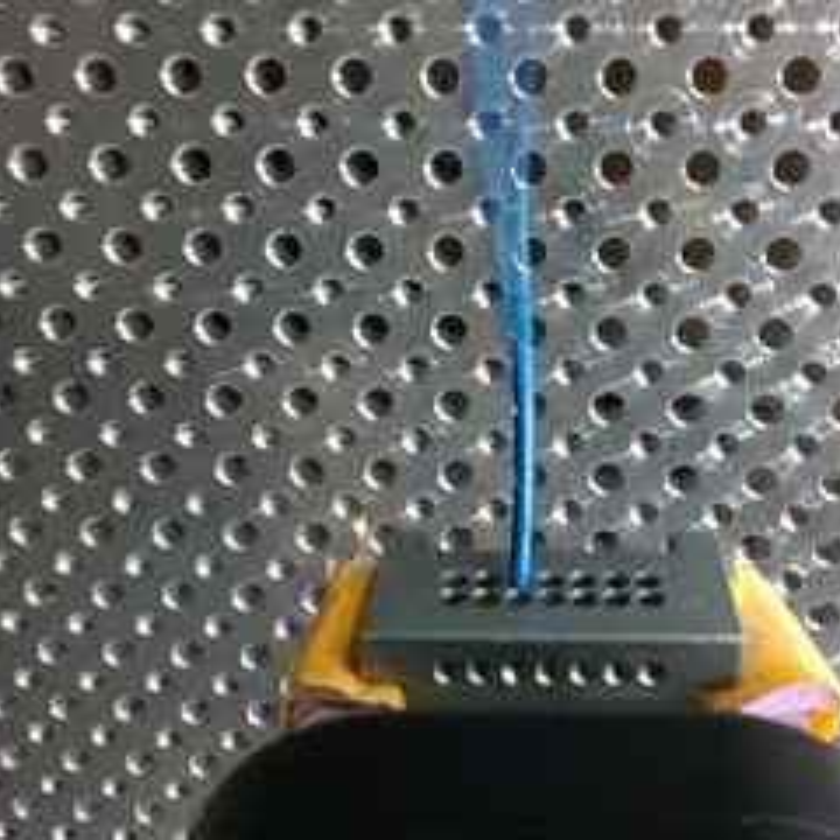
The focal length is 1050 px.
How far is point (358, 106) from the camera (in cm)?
24.4
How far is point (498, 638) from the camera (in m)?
0.108
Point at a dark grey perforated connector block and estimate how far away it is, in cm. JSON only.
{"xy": [621, 635], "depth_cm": 10.8}
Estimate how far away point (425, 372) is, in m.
0.269
